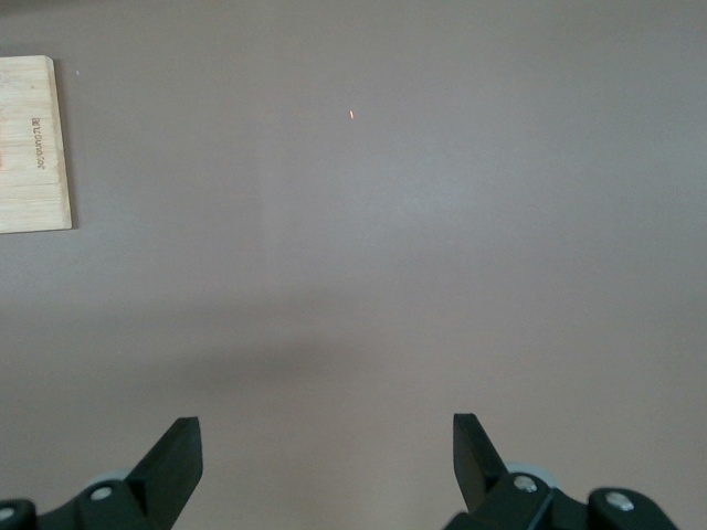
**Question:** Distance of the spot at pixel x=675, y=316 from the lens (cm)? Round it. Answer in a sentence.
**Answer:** The distance from the camera to the spot at pixel x=675, y=316 is 63 cm.

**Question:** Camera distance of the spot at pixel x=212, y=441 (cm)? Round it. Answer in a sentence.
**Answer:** The estimated depth of the spot at pixel x=212, y=441 from the camera is 64 cm.

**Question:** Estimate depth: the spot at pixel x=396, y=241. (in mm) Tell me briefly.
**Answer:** The spot at pixel x=396, y=241 sits 621 mm from the camera.

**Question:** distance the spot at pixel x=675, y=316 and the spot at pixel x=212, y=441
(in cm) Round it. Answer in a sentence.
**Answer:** The 3D distance between the spot at pixel x=675, y=316 and the spot at pixel x=212, y=441 comes to 72 cm.

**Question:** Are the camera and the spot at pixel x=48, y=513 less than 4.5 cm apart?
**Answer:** no

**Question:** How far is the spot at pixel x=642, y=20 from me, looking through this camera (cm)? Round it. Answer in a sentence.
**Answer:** Measured from the camera, the spot at pixel x=642, y=20 is 60 cm away.

